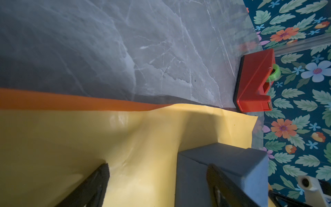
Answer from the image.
**To get the tool pointing straight at the red tape dispenser near column 254, row 82, which way do I go and by how much? (in centimeters)**
23.8 centimeters right and 0.7 centimeters up to line up with the red tape dispenser near column 254, row 82.

**How far apart are the jaw tips and the box near column 223, row 157? (in centimeters)**
About 9.7 centimeters.

**How far should the end effector advance along its axis to be level with the red tape dispenser near column 254, row 82? (in centimeters)**
21.0 centimeters.

